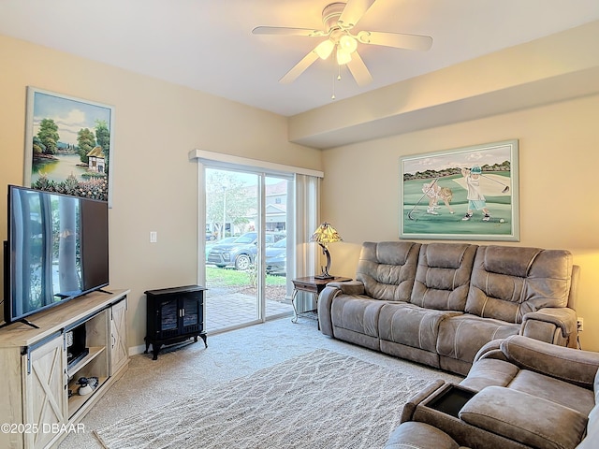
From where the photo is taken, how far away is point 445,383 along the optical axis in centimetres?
159

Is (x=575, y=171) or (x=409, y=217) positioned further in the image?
(x=409, y=217)

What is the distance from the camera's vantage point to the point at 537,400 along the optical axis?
1295mm

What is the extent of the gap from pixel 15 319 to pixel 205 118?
9.35 ft

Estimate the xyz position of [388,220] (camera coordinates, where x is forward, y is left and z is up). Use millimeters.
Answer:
(4719, -1177, 55)

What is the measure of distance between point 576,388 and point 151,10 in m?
3.46

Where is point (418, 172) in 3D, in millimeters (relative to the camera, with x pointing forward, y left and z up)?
(4406, -1467, 638)

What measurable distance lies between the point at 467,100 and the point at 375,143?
156 centimetres

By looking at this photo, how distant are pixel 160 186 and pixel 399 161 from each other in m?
2.91

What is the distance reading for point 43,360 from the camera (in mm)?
2000

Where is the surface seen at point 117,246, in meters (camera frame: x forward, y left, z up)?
(3.49, 1.77, -0.21)

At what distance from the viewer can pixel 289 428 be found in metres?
2.24

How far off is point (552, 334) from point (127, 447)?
284cm

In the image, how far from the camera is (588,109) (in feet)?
10.7

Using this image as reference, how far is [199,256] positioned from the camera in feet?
13.6

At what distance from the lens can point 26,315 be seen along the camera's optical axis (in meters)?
2.13

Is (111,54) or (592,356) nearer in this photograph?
(592,356)

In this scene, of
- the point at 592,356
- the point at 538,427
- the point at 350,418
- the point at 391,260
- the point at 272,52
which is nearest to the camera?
the point at 538,427

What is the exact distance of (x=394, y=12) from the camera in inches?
102

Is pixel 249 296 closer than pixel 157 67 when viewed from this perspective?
No

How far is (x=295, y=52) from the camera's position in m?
3.21

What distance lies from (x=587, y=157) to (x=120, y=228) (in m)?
4.45

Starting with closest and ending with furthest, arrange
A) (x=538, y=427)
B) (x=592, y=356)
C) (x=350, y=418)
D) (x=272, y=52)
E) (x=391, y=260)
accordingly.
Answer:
(x=538, y=427), (x=592, y=356), (x=350, y=418), (x=272, y=52), (x=391, y=260)
